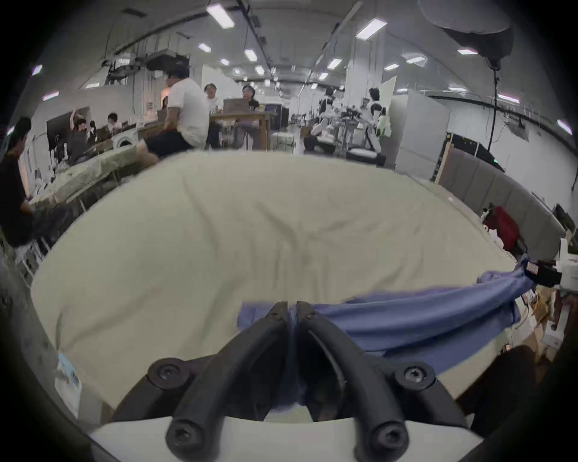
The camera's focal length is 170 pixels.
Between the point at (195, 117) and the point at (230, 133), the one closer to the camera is the point at (195, 117).
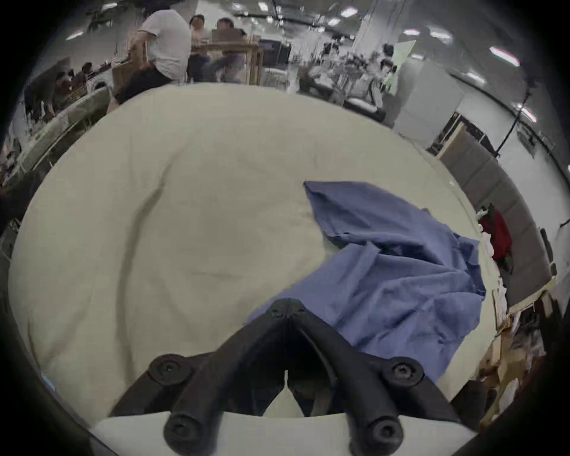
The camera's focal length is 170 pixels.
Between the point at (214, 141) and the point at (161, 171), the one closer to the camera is the point at (161, 171).
